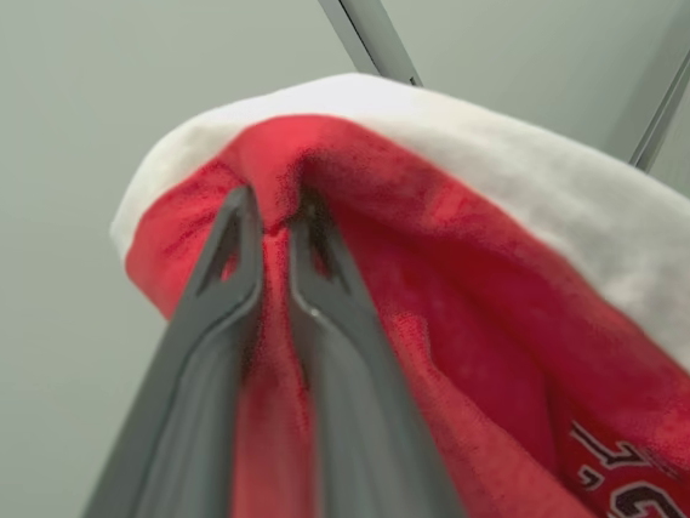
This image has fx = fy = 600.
Camera-to-spot at pixel (x=640, y=117) range? Answer in m. Use a full sentence. The spot at pixel (x=640, y=117) has a depth from the camera of 1.091m.
Camera-to-spot at pixel (x=113, y=104) range? Answer in m. Use a full sentence. The spot at pixel (x=113, y=104) has a depth from the camera of 0.443m.
Camera-to-spot at pixel (x=41, y=125) range? Answer in m. Use a full sentence. The spot at pixel (x=41, y=125) has a depth from the camera of 0.404m.
Camera-to-spot at pixel (x=125, y=322) range? Answer in m. Use a full sentence. The spot at pixel (x=125, y=322) has a depth from the camera of 0.475m.
